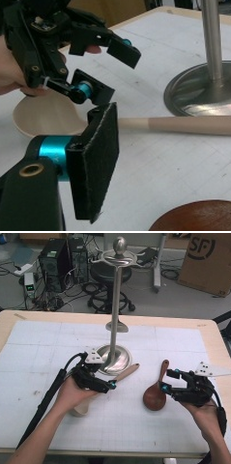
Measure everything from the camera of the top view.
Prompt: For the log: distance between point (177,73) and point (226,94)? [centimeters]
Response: Roughly 11.0 cm

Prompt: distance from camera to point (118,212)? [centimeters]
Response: Roughly 22.4 cm

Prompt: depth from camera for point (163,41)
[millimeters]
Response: Roughly 500 mm

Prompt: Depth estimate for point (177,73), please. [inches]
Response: Roughly 14.9 in

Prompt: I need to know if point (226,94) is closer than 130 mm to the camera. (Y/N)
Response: N

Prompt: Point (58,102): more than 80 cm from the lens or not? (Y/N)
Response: N

